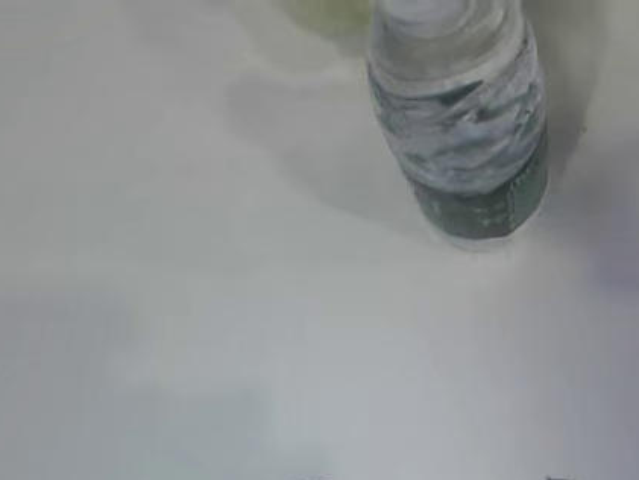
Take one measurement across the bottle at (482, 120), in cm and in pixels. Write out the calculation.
Actual size ≈ 5.9 cm
Endpoints: (378, 120), (545, 120)
Size in pixels = 545 - 378 = 167 px
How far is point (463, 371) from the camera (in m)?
0.34
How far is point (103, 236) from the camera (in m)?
0.39
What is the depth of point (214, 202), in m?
0.38
